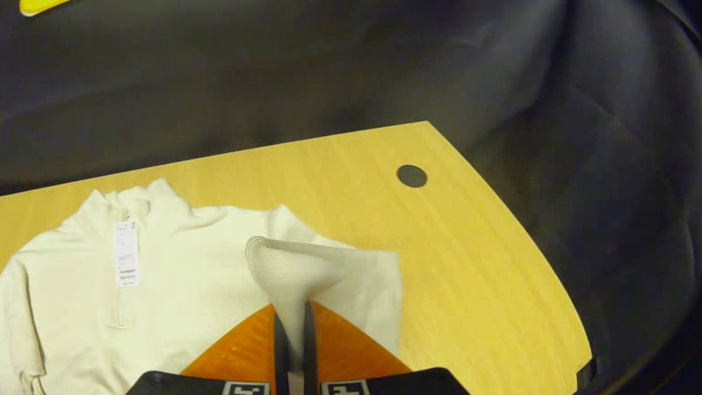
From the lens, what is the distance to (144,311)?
254 mm

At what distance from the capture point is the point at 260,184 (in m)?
0.431

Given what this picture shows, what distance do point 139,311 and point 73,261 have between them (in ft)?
0.429

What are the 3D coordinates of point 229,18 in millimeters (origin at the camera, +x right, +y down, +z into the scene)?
(-151, -270, 290)

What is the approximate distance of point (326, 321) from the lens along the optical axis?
12.5 centimetres

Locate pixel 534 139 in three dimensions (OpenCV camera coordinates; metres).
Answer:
(0.518, -0.161, 0.672)

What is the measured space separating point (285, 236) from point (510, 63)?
2.147 feet

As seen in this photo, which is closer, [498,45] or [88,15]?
[88,15]

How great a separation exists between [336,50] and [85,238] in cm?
50.7

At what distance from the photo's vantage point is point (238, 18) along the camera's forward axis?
0.971 feet

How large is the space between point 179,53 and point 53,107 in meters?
0.230

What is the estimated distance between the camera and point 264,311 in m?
0.131

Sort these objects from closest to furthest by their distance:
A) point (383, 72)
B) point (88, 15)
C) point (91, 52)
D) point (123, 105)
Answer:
point (88, 15), point (91, 52), point (123, 105), point (383, 72)

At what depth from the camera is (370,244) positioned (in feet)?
1.283

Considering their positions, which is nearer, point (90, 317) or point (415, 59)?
point (90, 317)

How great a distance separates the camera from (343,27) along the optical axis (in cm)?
37.4

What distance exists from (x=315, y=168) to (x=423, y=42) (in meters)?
0.333

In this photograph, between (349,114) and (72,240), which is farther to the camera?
(349,114)

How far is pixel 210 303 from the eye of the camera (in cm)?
28.3

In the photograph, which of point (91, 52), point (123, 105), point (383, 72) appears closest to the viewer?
point (91, 52)

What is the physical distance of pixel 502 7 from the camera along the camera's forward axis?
16.85 inches

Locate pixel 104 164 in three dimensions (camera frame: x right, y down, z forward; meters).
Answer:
(-0.419, -0.055, 0.364)

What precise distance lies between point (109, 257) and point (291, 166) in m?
0.330
